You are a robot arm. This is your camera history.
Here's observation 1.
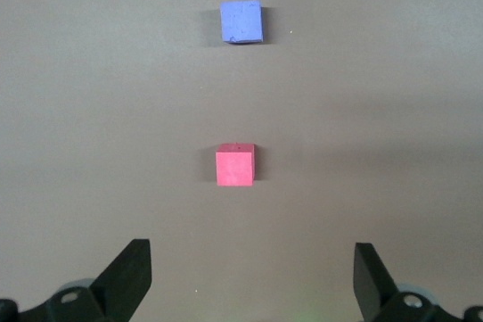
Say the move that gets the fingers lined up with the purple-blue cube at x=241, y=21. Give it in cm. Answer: left: 4.1 and up: 19.8
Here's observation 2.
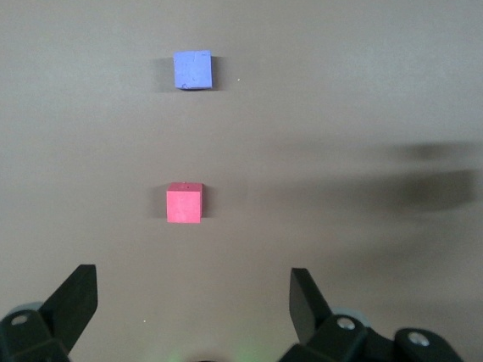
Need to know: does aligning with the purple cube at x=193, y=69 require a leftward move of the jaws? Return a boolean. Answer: True
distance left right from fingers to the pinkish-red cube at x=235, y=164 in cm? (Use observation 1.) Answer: left: 5.7
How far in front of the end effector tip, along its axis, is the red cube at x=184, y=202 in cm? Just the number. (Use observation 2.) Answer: 41.8
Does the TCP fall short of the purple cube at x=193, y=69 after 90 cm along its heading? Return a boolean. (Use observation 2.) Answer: False
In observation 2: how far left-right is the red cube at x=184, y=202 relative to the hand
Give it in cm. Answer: left: 4.3
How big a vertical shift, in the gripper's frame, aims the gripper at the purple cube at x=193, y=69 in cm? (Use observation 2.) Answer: up: 18.2
